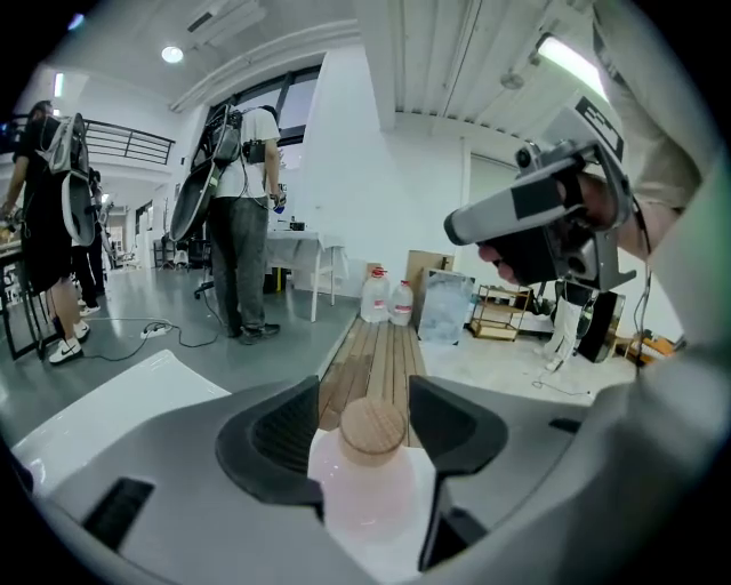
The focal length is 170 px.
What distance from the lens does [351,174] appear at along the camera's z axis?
2150 mm

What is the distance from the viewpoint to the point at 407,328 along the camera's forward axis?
1899 millimetres

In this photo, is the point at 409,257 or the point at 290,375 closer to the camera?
the point at 290,375

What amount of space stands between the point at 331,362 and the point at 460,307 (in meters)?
1.517

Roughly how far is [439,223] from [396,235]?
60.8cm

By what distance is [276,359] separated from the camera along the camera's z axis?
94.9 cm

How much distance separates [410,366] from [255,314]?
1165 mm

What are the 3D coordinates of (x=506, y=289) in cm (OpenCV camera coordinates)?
(218.3, -4.4, 222.6)

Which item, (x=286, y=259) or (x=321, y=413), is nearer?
(x=321, y=413)

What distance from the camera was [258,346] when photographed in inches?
40.47

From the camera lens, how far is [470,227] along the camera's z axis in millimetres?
106

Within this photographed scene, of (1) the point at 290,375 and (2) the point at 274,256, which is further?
(2) the point at 274,256

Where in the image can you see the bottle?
[368, 469]

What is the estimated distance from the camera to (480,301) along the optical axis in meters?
2.300

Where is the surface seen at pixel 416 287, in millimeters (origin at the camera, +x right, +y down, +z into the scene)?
(720, -72, 2353)

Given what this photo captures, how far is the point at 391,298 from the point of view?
2.167m

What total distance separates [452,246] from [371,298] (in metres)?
1.387

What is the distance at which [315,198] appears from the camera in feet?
7.537
